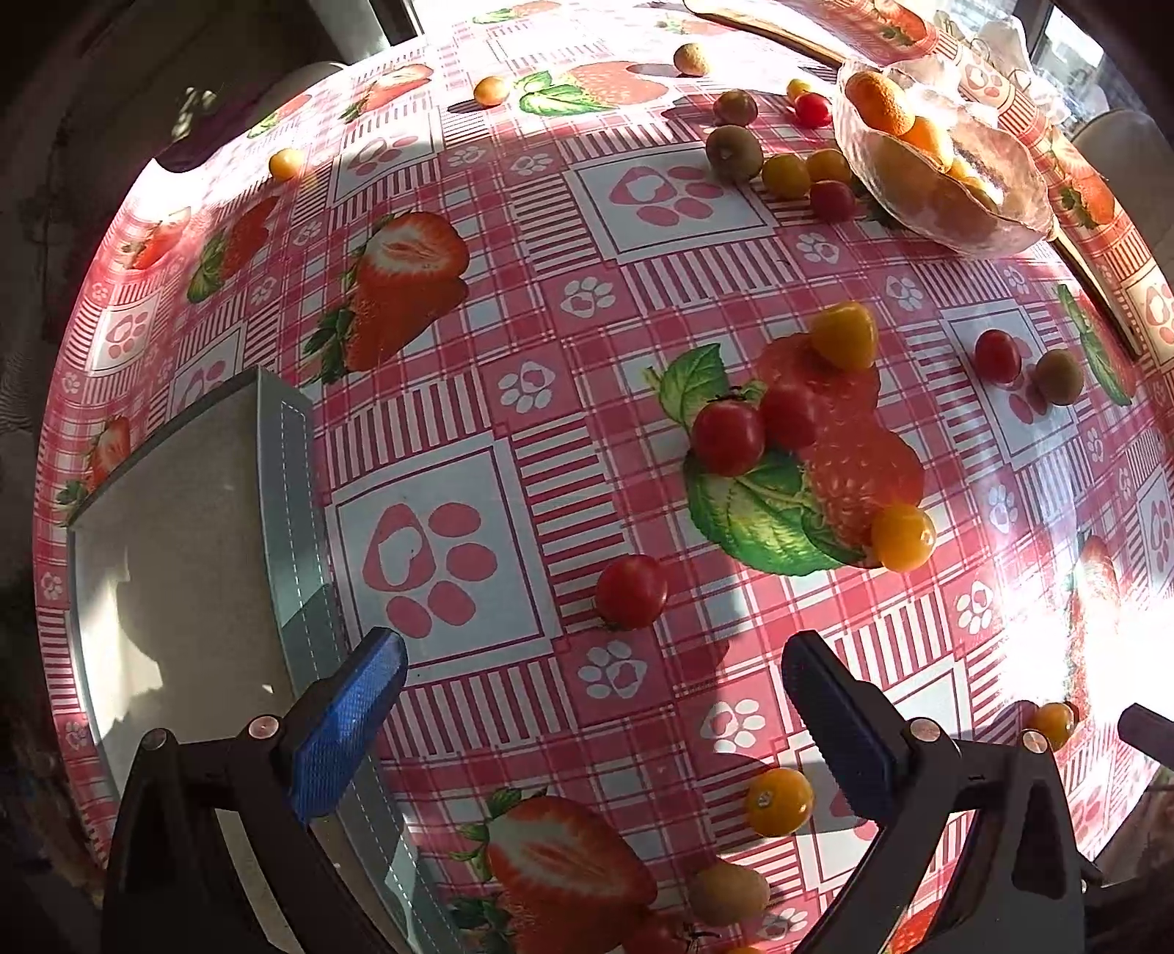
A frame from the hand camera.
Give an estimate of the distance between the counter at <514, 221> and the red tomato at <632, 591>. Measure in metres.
~0.16 m

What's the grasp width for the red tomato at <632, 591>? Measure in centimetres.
~2 cm

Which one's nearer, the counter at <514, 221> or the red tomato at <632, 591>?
The red tomato

